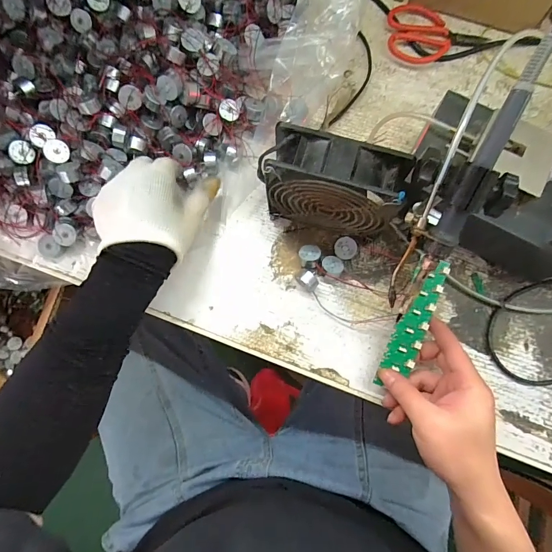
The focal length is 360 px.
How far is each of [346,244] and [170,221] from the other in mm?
182

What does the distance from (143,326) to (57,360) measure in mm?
218

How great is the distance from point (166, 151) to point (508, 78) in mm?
419

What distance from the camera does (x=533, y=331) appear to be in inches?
14.81

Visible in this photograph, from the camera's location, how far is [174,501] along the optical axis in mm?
442

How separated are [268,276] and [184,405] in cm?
25.0

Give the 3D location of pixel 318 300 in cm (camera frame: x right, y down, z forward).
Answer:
(4.5, 2.6, 38.4)

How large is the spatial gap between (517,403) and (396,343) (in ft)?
0.47

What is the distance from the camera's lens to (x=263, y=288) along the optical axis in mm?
391

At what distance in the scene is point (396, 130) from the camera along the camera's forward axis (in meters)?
0.43

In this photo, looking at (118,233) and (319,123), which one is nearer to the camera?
(118,233)

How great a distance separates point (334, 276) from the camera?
0.38 metres

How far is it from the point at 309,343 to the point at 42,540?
0.877 feet

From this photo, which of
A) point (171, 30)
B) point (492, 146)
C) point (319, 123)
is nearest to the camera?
point (492, 146)

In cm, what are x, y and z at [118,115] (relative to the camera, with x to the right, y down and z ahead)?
(-16.6, -16.9, 37.9)

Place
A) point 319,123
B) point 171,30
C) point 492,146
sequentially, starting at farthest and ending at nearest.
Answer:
1. point 319,123
2. point 171,30
3. point 492,146

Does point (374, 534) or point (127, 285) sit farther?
point (374, 534)

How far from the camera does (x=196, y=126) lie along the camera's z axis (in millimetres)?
409

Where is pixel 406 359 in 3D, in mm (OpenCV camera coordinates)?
(128, 81, 350)

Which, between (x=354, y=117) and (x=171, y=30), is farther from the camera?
(x=354, y=117)

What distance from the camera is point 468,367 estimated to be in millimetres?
314

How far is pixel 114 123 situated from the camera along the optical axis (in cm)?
38.3

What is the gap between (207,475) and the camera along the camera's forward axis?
1.477ft
